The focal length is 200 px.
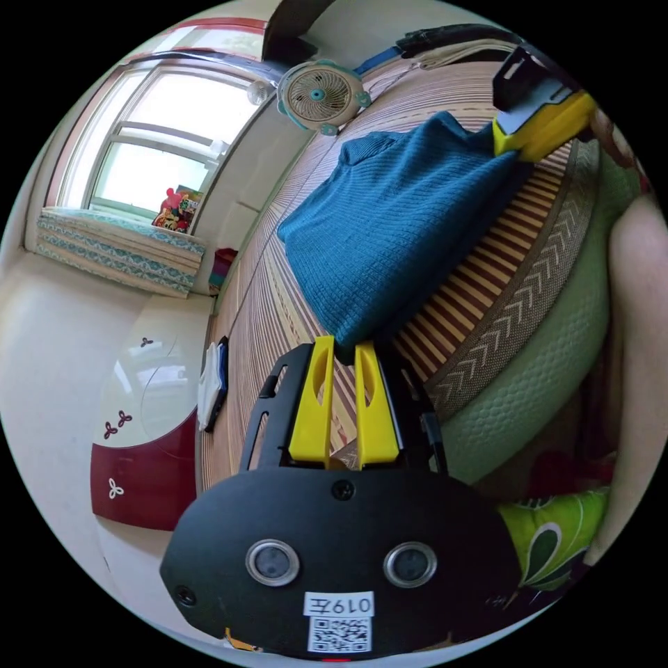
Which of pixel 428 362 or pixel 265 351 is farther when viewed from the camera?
pixel 265 351

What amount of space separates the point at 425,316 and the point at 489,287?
0.256 ft

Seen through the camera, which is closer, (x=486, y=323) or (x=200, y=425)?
(x=486, y=323)

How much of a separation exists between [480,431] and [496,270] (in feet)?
0.523

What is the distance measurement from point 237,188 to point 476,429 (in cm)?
279.6

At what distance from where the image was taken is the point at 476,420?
0.505 ft

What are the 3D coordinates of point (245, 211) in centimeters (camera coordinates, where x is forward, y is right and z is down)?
(197.3, -114.8, -159.3)

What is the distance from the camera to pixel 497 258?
147 millimetres

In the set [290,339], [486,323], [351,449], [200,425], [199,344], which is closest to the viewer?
[486,323]

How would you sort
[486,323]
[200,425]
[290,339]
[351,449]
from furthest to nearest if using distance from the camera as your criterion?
[200,425], [290,339], [351,449], [486,323]

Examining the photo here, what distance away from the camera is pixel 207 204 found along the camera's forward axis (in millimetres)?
1767

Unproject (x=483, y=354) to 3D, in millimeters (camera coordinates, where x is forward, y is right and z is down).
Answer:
(154, 136, 14)

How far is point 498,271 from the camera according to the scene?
14.6 centimetres

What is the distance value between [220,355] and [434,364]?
1.184 m

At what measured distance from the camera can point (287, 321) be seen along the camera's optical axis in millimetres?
461

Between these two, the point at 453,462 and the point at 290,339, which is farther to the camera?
the point at 290,339

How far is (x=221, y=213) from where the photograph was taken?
1905 millimetres

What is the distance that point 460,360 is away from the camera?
0.170 m

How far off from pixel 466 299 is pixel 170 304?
3153 mm

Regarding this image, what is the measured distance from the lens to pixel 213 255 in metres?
2.284

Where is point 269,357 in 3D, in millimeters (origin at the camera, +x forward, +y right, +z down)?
(498, -181, 48)

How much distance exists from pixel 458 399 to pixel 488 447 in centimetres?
6.1

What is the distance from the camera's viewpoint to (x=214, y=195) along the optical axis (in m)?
1.708
